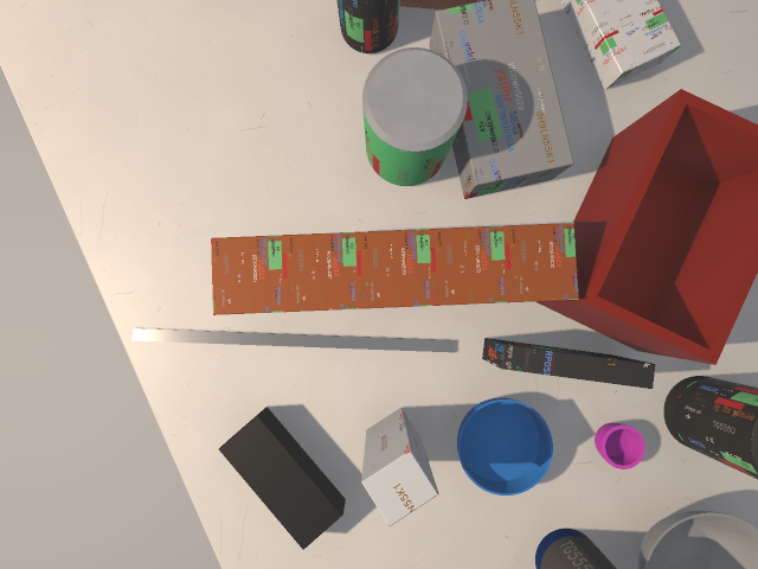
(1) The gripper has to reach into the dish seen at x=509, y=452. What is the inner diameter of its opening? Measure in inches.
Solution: 3.0 in.
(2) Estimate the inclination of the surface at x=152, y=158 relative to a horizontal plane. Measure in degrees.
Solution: 0 deg.
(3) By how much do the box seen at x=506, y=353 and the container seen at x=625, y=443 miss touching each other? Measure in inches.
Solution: 1.5 in.
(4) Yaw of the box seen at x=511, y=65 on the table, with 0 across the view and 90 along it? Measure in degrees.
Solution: 77 deg.
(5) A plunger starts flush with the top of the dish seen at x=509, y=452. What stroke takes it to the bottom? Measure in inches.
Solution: 0.8 in.
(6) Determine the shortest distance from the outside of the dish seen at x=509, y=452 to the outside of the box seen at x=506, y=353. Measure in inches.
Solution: 1.1 in.
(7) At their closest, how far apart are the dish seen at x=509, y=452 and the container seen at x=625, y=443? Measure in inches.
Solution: 1.7 in.
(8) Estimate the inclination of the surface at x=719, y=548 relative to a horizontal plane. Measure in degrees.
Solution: 55 deg.
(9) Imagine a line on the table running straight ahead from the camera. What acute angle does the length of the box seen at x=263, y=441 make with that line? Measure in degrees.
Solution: 42 deg.
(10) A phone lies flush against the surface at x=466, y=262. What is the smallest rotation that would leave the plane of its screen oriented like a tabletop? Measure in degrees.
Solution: 0 deg.
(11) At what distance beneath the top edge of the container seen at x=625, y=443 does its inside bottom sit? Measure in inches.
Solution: 0.7 in.
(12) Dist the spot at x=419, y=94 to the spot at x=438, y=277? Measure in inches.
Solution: 5.0 in.
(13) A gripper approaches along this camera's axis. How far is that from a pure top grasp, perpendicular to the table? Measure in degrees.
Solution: 2 deg.
